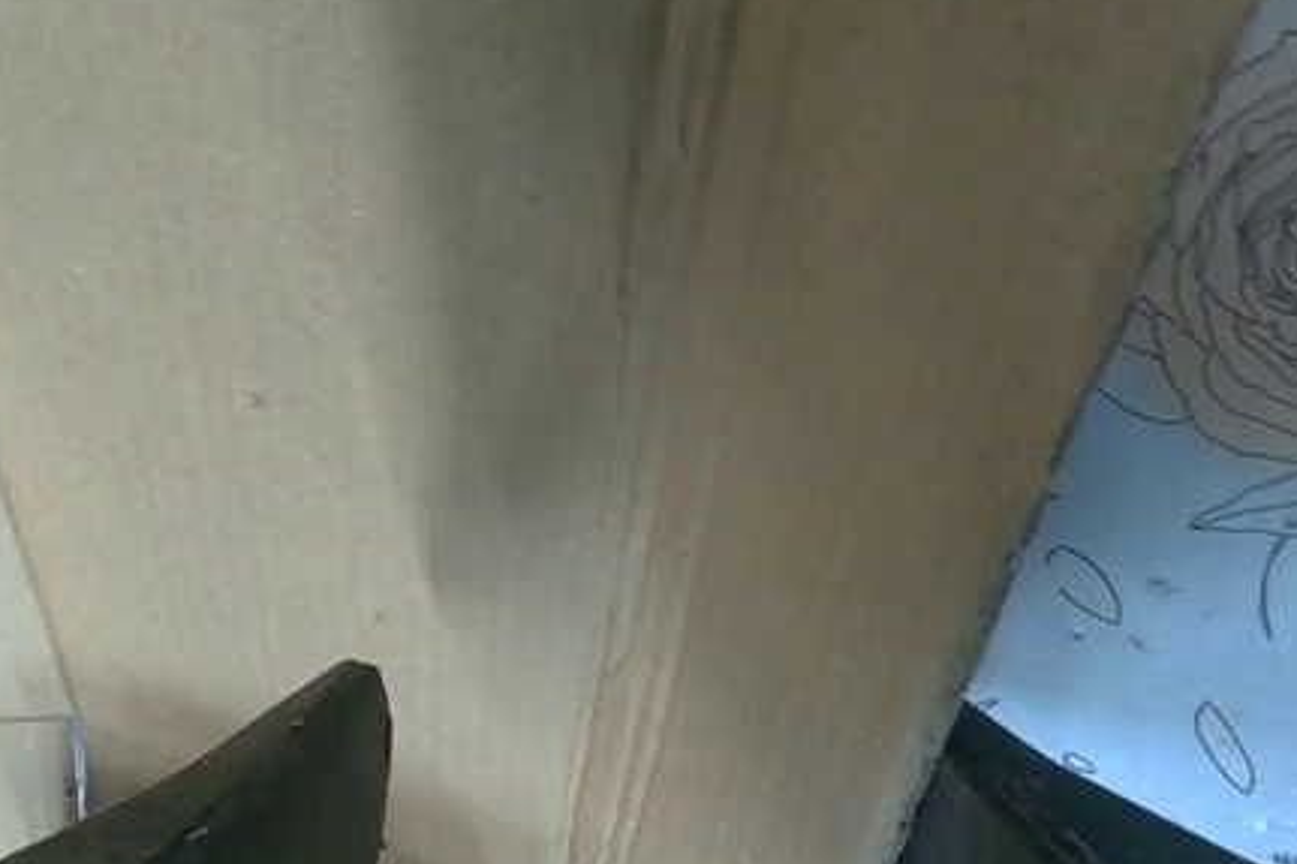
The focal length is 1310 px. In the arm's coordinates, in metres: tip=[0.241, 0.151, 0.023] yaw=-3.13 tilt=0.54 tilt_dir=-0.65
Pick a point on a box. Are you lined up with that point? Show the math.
Box: pixel (160, 245)
Where the gripper would land: (630, 673)
Error right in the picture ≈ -0.061 m
Error up in the picture ≈ 0.043 m
Picture right, in the arm's axes = (cos(yaw), sin(yaw)) = (cos(-3.13), sin(-3.13)) = (-1.000, -0.012)
Picture up, in the arm's axes = (-sin(yaw), cos(yaw)) = (0.012, -1.000)
Move = error right * picture right + error up * picture up = -0.061 * (-1.000, -0.012) + 0.043 * (0.012, -1.000) = (0.062, -0.042) m
New position = tip + move = (0.241, 0.151) + (0.062, -0.042) = (0.303, 0.109) m
Length of the move = sqrt(0.062^2 + (-0.042)^2) = 0.075 m
Lined up (within 0.02 m)? 0.075 >= 0.02, so no
